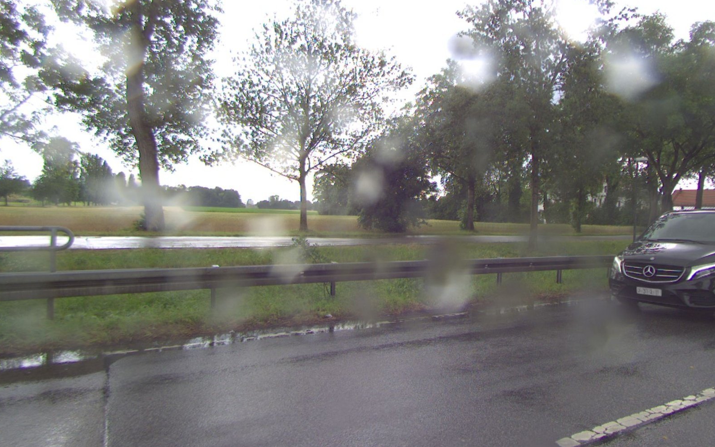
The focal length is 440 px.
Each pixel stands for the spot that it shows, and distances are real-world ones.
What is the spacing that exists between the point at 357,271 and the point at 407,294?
3.80 ft

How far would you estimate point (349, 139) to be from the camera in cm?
2567

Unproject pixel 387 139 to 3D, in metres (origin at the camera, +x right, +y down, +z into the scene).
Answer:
(2.03, -5.51, 29.98)

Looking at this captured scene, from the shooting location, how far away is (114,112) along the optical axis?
21.9 metres

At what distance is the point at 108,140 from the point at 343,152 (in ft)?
41.2

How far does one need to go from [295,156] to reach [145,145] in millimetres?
7543

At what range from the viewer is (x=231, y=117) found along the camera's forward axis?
2354 cm

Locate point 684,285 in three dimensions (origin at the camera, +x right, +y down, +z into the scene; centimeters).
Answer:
(582, 105, 760)

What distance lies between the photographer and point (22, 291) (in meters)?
5.50

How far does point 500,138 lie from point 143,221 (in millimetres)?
18401

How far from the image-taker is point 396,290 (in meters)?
8.84

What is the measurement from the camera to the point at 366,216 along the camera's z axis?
30.2 meters

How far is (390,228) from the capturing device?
100 ft

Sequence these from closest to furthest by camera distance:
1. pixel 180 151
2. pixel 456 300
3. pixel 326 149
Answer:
pixel 456 300, pixel 180 151, pixel 326 149

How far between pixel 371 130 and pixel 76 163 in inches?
621

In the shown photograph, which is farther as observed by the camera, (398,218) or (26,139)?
(398,218)

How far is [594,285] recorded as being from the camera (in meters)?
9.87

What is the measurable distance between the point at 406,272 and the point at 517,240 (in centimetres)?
1686

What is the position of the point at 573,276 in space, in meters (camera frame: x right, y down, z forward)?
(5.45, 1.30, 10.90)

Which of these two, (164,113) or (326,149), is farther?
(326,149)

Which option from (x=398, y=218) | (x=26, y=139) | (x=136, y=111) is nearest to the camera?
(x=26, y=139)

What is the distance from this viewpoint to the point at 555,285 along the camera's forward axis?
9.73 m

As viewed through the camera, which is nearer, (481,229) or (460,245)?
(460,245)
